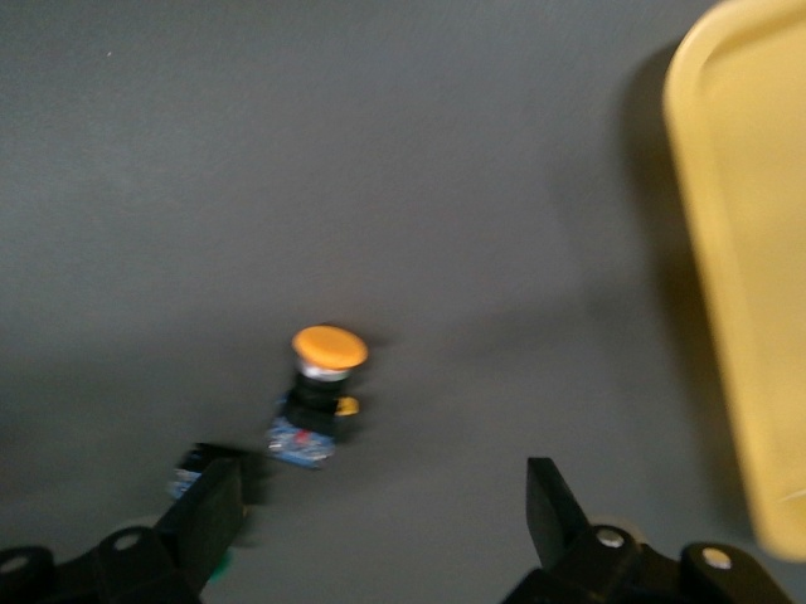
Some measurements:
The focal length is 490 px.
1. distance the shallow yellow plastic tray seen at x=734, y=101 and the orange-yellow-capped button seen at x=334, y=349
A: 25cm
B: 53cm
A: 25cm
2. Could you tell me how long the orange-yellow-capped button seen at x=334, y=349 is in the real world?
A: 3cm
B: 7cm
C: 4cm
C: 4cm
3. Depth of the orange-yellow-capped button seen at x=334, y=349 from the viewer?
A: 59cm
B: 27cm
B: 27cm
